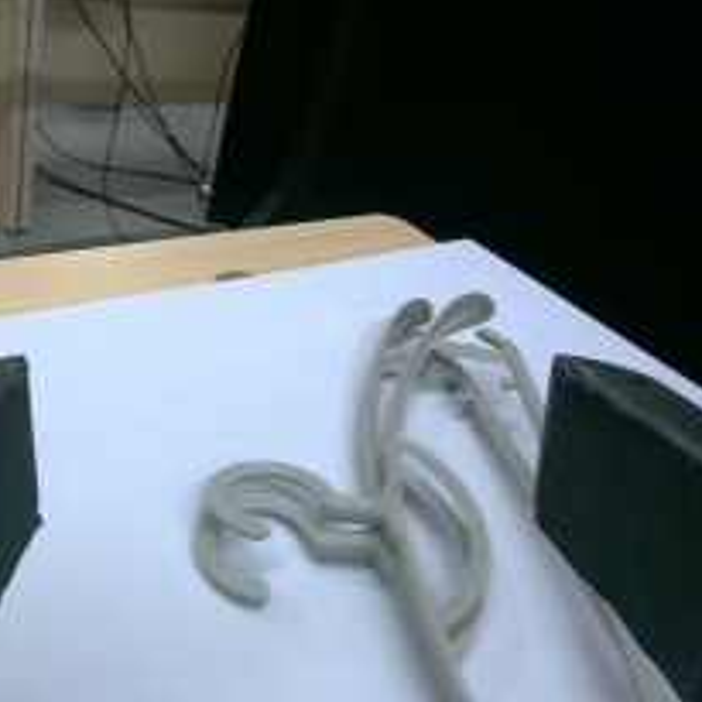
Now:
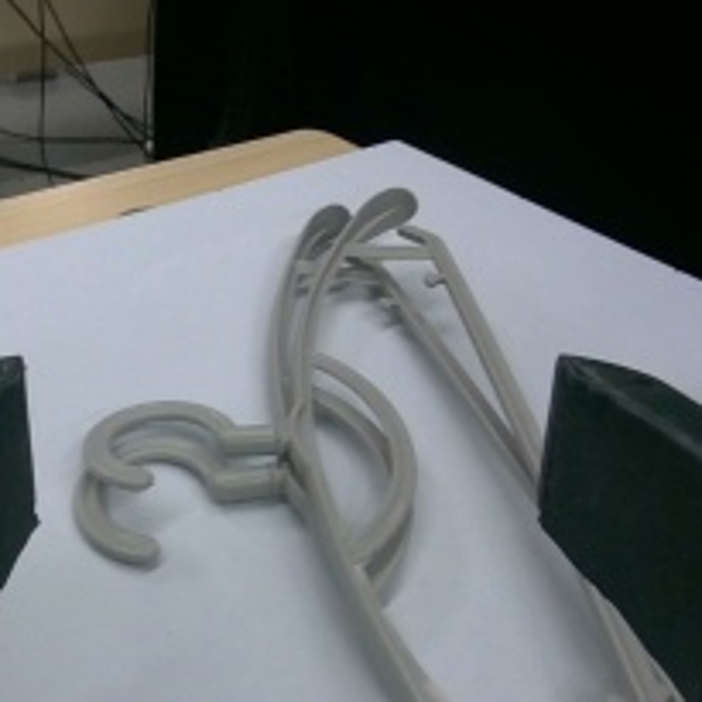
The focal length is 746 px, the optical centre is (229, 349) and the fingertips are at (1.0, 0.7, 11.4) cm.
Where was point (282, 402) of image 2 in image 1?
[374, 476]
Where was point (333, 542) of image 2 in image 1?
[418, 604]
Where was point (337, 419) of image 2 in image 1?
[419, 500]
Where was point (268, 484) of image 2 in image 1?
[360, 548]
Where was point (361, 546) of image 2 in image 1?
[441, 616]
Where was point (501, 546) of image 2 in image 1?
[557, 634]
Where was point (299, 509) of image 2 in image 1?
[385, 574]
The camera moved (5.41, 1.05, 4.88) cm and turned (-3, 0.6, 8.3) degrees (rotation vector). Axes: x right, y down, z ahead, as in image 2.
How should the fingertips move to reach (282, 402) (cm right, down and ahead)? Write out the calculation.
Match in image 1: (374, 476)
Lens distortion: small
With the camera's turn undone = (374, 476) rotated by (3, -0.6, -8.3) degrees = (379, 415)
Disparity in x = 379 - 282 = 97 px
Pixels from centre = 379 - 229 = 150 px
Depth = (focal length * move right - pixels from centre * move ahead) / disparity = (746 * 5.41 - 150 * 4.88) / 97 = (4035.86 - 732) / 97 = 3303.86 / 97 = 34.1 cm
Right of the camera = (x - centre x) * depth / focal length = (282 - 229) * 34.1 / 746 = 2.4 cm
Down from the camera = (y - centre y) * depth / focal length = (402 - 349) * 34.1 / 746 = 2.4 cm
Offset = (right, down, depth) - fingertips = (2.4, 2.4, 34.1) - (1.0, 0.7, 11.4) = (1.4, 1.7, 22.7) cm
Between the fingers? no
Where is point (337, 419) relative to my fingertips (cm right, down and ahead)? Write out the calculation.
Match in image 1: (419, 500)
Lens distortion: small
With the camera's turn undone = (419, 500) rotated by (3, -0.6, -8.3) degrees = (426, 431)
Disparity in x = 426 - 337 = 89 px
Pixels from centre = 426 - 229 = 197 px
Depth = (focal length * move right - pixels from centre * move ahead) / disparity = (746 * 5.41 - 197 * 4.88) / 89 = (4035.86 - 961.36) / 89 = 3074.5 / 89 = 34.5 cm
Right of the camera = (x - centre x) * depth / focal length = (337 - 229) * 34.5 / 746 = 5.0 cm
Down from the camera = (y - centre y) * depth / focal length = (419 - 349) * 34.5 / 746 = 3.2 cm
Offset = (right, down, depth) - fingertips = (5.0, 3.2, 34.5) - (1.0, 0.7, 11.4) = (4.0, 2.5, 23.1) cm
Between the fingers? no
